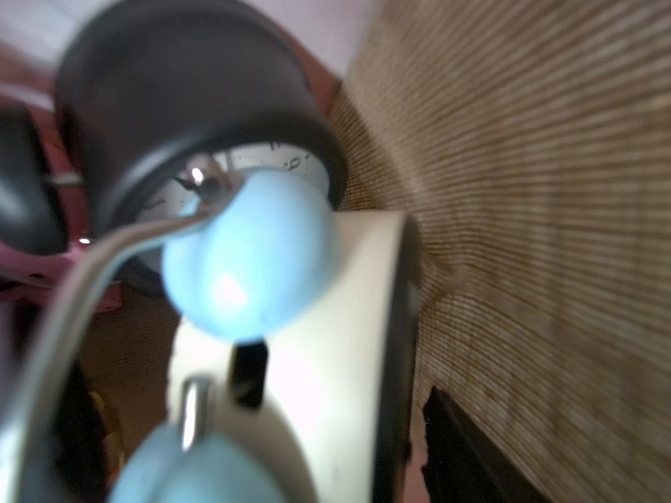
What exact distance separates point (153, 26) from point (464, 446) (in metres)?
0.125

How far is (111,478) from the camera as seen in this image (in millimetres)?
59

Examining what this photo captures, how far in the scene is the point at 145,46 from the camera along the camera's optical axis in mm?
64

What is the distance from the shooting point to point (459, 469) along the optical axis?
75 mm

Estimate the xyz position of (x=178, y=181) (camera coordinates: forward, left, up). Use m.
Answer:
(0.061, 0.036, 0.015)

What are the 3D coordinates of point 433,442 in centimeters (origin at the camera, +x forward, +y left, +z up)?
(8.3, -2.7, -5.1)

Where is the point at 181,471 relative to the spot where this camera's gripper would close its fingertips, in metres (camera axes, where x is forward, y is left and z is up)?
(-0.052, 0.018, 0.018)

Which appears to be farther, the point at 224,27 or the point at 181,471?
the point at 224,27

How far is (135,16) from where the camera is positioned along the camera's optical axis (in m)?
0.065

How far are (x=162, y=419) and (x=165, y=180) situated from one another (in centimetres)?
14.8

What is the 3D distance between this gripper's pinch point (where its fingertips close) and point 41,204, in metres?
0.091

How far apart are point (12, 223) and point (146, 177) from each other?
30 millimetres

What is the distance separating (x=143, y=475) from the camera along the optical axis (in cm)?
4.4

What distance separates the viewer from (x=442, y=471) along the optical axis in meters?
0.080

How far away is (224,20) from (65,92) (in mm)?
45

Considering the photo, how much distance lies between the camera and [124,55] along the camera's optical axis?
6.4cm

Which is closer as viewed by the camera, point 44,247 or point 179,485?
point 179,485

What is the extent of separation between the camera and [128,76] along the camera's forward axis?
0.206 ft

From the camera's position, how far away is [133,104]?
6.1 cm

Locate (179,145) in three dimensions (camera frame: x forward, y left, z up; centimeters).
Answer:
(5.8, 3.3, 2.1)

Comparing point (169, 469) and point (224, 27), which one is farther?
point (224, 27)

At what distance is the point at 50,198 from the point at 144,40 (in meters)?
0.041

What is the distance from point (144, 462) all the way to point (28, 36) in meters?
0.098
